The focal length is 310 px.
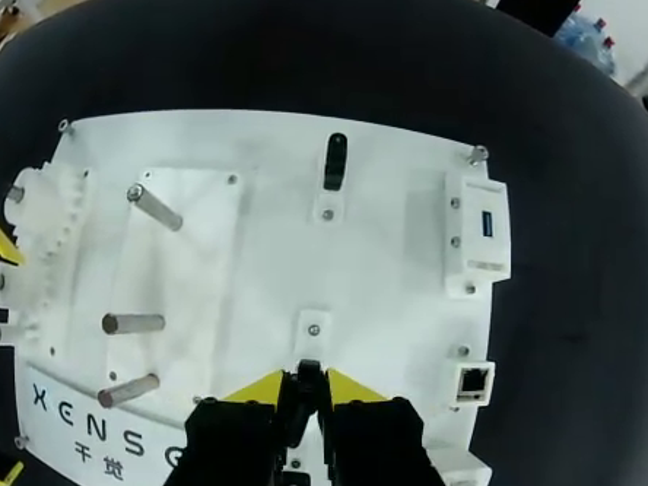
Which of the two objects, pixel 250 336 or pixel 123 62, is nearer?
pixel 250 336

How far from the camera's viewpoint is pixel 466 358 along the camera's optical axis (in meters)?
0.132

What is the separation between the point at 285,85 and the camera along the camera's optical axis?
0.173 m

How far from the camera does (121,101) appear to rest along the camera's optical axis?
0.557 feet

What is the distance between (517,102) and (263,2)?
216 millimetres

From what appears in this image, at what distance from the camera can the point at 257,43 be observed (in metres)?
0.183

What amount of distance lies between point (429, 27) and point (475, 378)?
250 mm

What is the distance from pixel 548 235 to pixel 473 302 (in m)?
0.077

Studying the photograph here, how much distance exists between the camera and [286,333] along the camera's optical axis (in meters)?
0.134

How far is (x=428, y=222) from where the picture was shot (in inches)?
5.83

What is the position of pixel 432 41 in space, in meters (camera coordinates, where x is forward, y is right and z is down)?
(0.190, 0.083, -0.156)

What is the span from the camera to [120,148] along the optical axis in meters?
0.153

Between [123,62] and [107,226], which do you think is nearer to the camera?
[107,226]

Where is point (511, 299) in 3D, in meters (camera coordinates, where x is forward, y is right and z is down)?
(0.146, 0.104, 0.030)

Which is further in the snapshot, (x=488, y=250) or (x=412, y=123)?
(x=412, y=123)

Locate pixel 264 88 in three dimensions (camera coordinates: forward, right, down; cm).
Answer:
(17.2, -3.6, -9.6)

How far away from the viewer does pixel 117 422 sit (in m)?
0.117

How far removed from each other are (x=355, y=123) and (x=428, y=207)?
2.38 inches

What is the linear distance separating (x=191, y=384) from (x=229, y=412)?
6.8 cm

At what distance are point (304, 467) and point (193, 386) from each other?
6.6cm

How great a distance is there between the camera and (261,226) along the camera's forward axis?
0.145 metres
